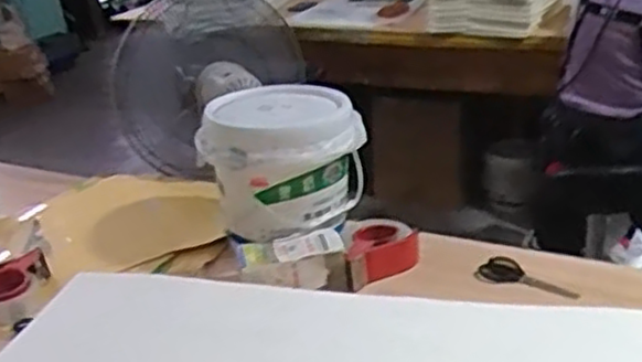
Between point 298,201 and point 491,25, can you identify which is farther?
point 491,25

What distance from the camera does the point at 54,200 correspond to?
1.61m

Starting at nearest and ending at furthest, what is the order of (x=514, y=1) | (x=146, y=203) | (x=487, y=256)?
(x=487, y=256), (x=146, y=203), (x=514, y=1)

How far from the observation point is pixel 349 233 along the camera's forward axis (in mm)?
1377

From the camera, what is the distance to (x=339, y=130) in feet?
4.28

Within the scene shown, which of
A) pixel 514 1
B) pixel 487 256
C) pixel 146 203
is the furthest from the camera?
pixel 514 1

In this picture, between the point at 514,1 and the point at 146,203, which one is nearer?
the point at 146,203

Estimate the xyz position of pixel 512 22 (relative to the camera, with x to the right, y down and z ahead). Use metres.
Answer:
(0.658, -0.541, 2.722)

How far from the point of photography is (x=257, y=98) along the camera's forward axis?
1.44 meters

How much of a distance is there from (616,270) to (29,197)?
1.15 m

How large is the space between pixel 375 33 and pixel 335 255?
5.815 feet

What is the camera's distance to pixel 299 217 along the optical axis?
4.347ft

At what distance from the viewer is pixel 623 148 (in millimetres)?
2258

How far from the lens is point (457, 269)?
129.1 cm

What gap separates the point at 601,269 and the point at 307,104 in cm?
57.1

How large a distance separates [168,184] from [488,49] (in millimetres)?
1541

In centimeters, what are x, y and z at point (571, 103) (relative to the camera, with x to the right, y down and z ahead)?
(73.4, -22.5, 230.1)

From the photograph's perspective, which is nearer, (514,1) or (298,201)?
(298,201)

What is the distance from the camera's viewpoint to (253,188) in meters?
1.29

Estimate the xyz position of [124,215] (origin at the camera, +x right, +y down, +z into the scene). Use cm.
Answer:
(-38.2, 6.9, 151.9)

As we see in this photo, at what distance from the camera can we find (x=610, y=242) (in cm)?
231.3

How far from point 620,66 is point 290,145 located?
1285mm

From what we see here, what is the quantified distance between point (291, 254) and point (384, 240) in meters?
0.17
